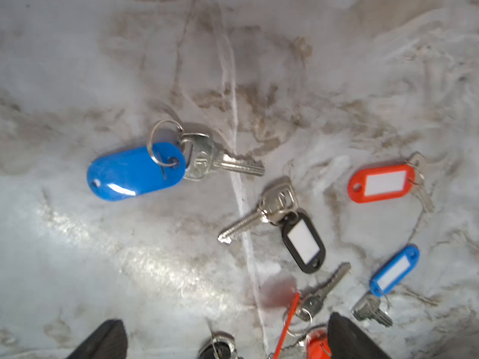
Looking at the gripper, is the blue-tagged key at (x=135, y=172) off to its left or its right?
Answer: Should be left.
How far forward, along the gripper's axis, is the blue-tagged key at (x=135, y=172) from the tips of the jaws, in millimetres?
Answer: 50 mm in the pointing direction.
